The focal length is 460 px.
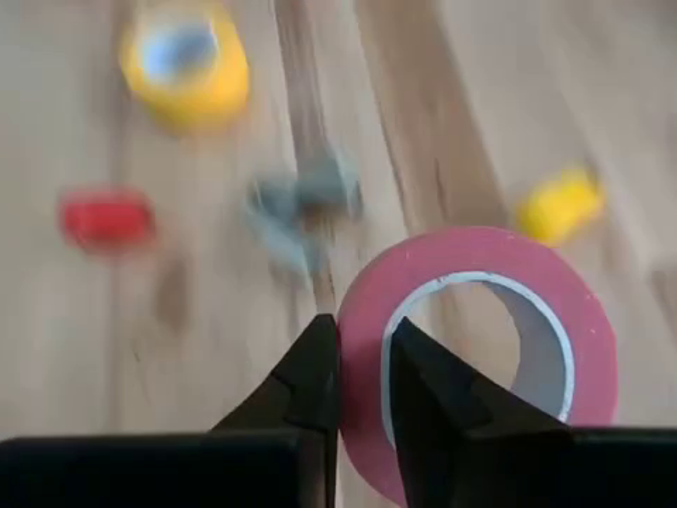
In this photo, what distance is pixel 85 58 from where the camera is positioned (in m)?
0.273

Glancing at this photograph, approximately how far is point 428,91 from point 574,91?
0.229ft

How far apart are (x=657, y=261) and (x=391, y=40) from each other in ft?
0.550

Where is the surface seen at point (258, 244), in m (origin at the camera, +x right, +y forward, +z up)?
(-0.037, 0.213, 0.004)

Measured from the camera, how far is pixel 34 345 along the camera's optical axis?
20.8cm

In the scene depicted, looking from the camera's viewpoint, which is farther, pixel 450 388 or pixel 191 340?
pixel 191 340

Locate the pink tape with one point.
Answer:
[478, 354]

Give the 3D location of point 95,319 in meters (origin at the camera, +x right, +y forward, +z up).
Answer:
(-0.114, 0.209, -0.031)

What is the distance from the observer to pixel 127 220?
20.8 cm

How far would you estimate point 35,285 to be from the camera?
219mm

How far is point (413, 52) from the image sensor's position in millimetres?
244

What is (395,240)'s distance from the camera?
0.206 meters

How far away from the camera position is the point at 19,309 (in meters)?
0.215

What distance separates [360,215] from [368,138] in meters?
0.042

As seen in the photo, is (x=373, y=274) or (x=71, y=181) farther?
(x=71, y=181)

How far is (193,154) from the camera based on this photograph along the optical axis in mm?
236

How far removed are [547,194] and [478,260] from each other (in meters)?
0.101

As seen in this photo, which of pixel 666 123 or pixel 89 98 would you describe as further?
pixel 89 98
